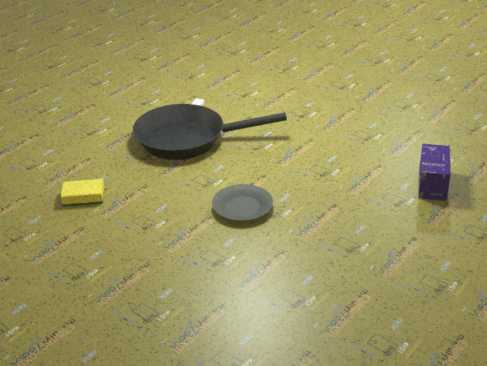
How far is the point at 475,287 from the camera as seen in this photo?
1.531 meters

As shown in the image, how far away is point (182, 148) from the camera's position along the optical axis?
1986 mm

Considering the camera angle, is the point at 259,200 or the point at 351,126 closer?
the point at 259,200

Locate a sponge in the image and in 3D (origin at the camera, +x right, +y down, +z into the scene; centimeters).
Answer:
(82, 192), at (-38.0, 2.2, 178.7)

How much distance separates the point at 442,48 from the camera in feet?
8.030

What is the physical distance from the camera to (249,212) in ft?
5.744

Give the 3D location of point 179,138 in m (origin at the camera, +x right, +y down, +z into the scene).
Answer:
(-0.170, -0.119, 2.027)

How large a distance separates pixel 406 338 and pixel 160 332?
466 mm

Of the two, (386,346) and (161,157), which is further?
(161,157)

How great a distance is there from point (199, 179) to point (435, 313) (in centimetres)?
67.7

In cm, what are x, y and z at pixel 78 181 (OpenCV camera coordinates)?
(-39.7, -0.3, 182.4)

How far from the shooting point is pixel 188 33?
8.531 feet

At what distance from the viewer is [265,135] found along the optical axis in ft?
6.680

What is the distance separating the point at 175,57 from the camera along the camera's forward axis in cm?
244.5

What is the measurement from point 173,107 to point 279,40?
1.963 feet

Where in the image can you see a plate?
(242, 202)

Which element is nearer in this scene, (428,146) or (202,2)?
(428,146)

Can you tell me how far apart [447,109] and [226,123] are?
24.88 inches

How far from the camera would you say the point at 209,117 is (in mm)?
2068
